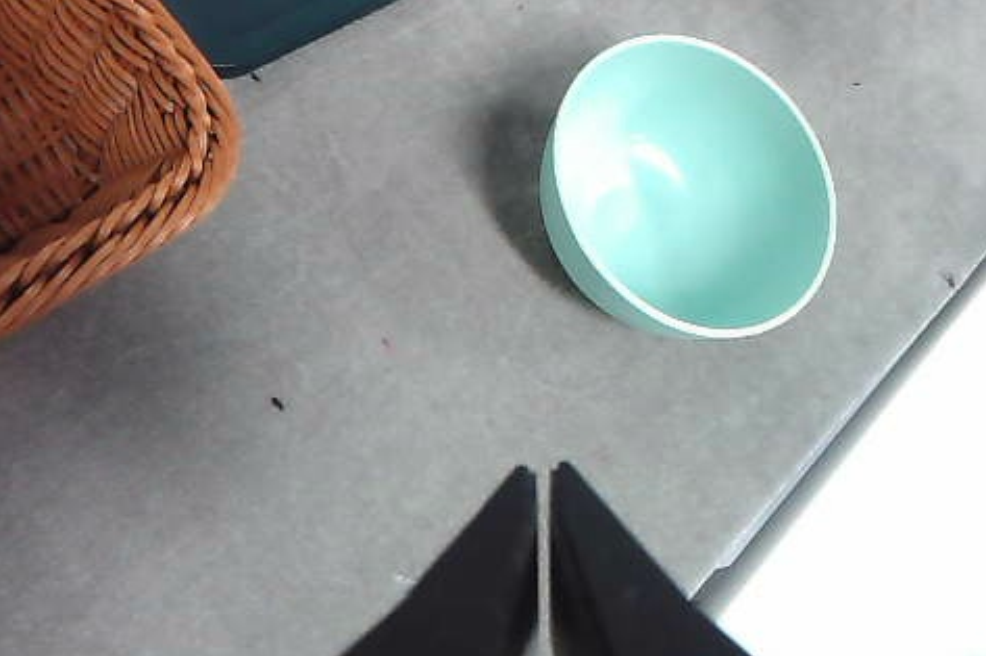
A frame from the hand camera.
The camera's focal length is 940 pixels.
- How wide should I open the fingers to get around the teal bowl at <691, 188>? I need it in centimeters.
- Roughly 12 cm.
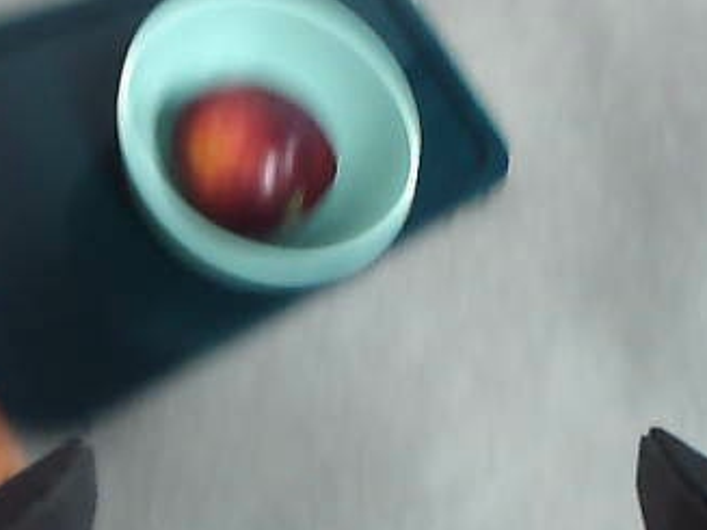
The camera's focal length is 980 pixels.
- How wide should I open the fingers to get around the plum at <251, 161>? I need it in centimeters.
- Roughly 6 cm.
